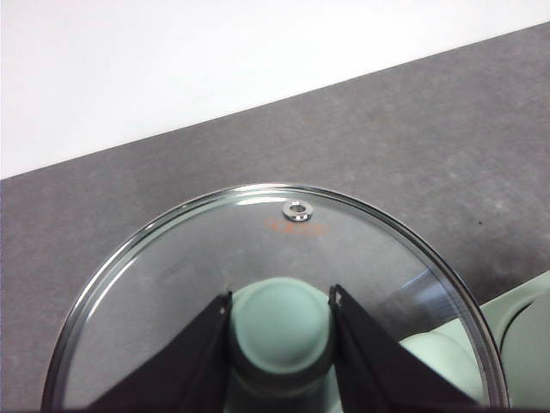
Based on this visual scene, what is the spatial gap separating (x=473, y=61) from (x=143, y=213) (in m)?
0.558

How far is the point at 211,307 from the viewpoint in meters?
0.106

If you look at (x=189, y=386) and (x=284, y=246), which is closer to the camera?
(x=189, y=386)

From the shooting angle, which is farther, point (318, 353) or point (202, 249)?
point (202, 249)

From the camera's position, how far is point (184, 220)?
0.570ft

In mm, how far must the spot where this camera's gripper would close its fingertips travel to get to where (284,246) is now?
51

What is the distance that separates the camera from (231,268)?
0.164 m

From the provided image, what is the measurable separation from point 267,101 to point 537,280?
15.49 inches

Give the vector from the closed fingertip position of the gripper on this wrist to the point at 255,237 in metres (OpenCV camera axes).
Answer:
(-0.012, -0.016, 0.050)

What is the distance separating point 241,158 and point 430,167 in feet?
0.789

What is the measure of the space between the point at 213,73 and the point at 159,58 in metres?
0.071

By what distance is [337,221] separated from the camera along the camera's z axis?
0.585 feet

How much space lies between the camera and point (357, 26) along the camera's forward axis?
534mm

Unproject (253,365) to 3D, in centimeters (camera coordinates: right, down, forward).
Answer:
(-0.7, 4.0, 10.0)

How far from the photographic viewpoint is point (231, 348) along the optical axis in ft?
0.335

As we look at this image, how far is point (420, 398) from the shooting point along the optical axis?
68 millimetres

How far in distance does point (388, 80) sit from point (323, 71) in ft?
0.354

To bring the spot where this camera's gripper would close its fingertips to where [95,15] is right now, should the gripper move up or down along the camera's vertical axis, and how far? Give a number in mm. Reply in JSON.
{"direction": "up", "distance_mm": 214}

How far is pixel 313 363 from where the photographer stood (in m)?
0.100

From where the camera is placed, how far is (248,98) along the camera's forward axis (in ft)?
1.783

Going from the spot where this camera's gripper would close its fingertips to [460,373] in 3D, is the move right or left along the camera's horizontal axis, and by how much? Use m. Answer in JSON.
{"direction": "right", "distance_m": 0.092}

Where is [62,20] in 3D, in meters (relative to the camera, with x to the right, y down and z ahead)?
(-0.206, -0.175, 0.367)

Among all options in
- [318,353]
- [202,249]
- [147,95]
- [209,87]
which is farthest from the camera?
[209,87]

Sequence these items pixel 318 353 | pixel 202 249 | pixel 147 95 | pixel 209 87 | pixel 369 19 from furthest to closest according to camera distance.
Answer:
1. pixel 369 19
2. pixel 209 87
3. pixel 147 95
4. pixel 202 249
5. pixel 318 353

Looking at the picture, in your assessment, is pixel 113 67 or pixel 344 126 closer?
pixel 113 67

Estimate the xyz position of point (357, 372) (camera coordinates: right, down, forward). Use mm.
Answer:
(17, 37, 87)

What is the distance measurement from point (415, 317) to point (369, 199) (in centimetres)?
30.9
